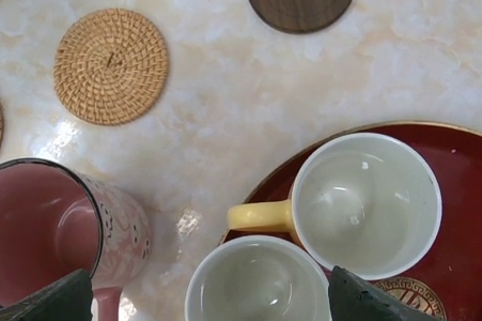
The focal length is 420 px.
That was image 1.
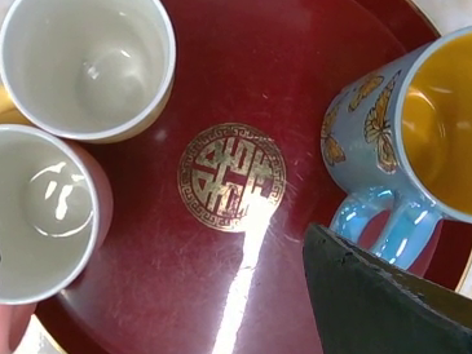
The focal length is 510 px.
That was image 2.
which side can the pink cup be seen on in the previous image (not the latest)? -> left
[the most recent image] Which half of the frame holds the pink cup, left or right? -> left
